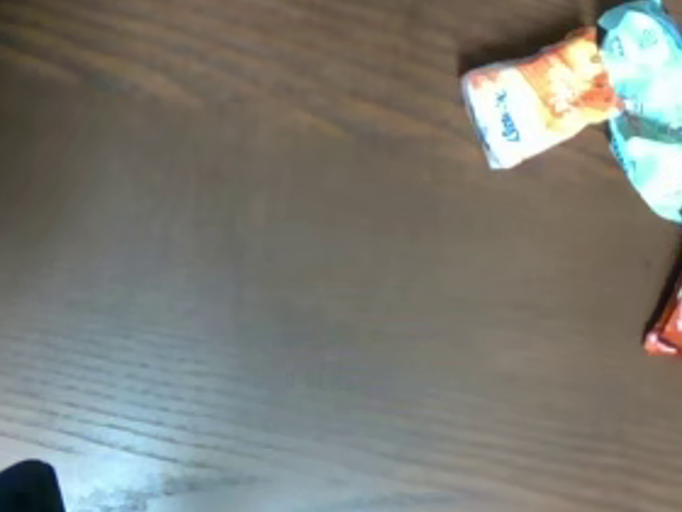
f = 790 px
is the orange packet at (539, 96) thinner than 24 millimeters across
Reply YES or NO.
NO
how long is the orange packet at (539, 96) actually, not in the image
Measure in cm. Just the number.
7.1
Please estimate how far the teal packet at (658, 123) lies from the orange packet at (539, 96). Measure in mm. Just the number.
65
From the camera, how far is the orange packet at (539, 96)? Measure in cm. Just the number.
40.1
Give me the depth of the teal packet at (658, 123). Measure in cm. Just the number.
41.0
